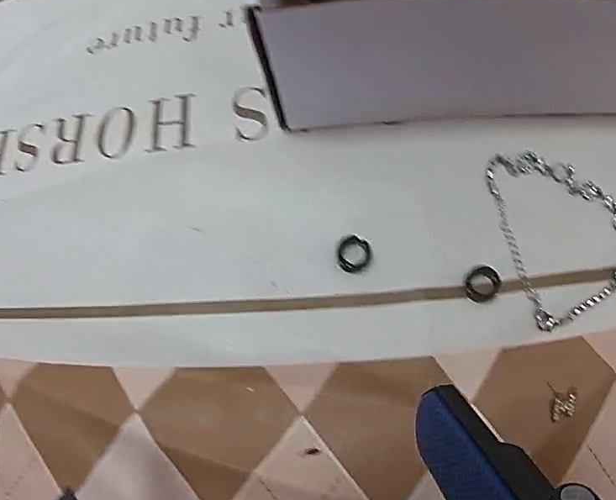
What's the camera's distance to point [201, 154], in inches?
around 8.5 inches
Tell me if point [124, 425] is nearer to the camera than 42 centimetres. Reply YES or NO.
YES
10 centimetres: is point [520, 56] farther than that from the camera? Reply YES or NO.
YES
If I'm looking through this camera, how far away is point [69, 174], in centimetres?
around 22.0 centimetres
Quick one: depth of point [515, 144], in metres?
around 0.203 metres
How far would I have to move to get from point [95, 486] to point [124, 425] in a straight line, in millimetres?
around 27 millimetres
